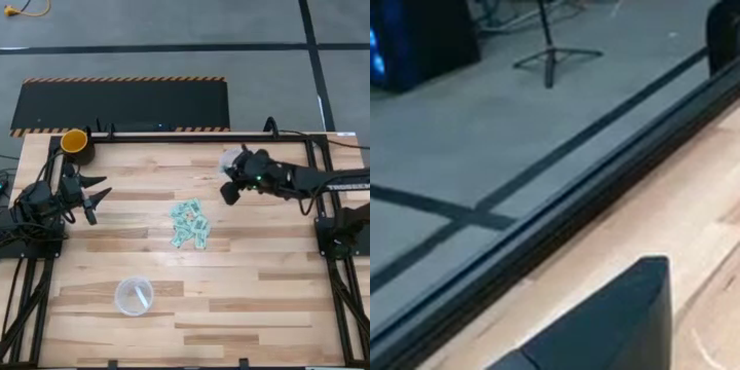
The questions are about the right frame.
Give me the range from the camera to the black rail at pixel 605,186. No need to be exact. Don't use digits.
forty-seven centimetres

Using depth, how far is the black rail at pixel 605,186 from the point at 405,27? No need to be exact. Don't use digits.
three hundred six centimetres

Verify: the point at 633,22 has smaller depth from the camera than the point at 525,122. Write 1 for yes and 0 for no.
0

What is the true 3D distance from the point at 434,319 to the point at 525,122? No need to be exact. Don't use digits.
two hundred forty-three centimetres

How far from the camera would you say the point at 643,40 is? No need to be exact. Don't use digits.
three hundred thirty-six centimetres

